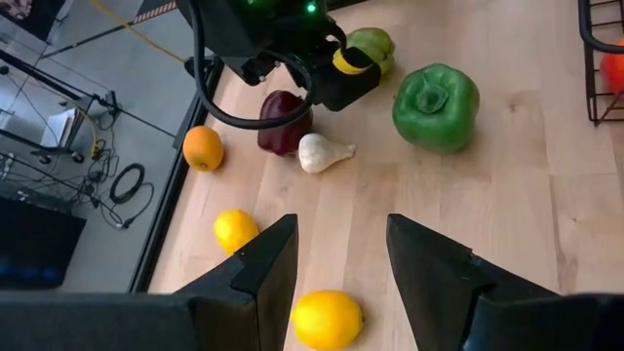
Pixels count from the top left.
- A graduated filter darkens the photo progressively toward its bottom edge. Which of the garlic bulb or the lemon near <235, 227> gets darkened more?
- The lemon
- Should a hand pushing the lemon toward the gripper rest on its right side, camera's view?
- No
- If the picture loses rows of pixels from its bottom, does the lemon outlast the red pepper near <278, 139>?
- No
- Going to the red pepper near <278, 139> and then back again, does the gripper move leftward first, in the camera's view?
- Yes
